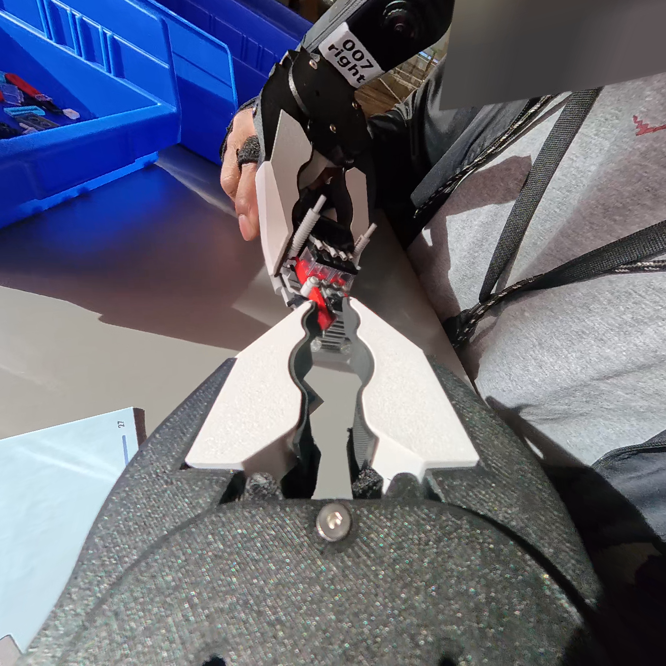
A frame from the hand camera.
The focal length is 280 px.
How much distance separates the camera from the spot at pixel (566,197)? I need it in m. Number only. 0.201
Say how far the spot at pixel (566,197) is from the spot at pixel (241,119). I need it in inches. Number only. 9.5
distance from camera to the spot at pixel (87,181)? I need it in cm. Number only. 19.0
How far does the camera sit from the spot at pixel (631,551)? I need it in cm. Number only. 18.6
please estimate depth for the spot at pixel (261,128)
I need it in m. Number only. 0.161
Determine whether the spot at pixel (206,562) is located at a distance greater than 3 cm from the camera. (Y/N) Y.
